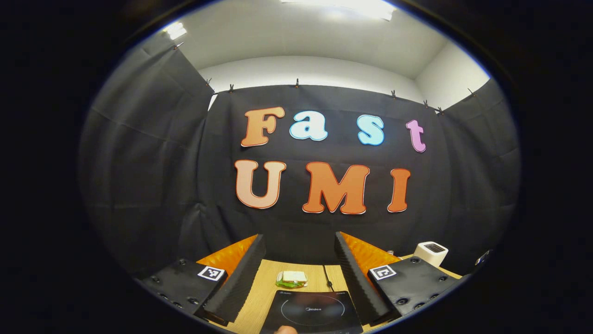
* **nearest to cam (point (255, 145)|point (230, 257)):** point (230, 257)
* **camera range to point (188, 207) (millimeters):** 687
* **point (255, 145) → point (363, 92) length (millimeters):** 912
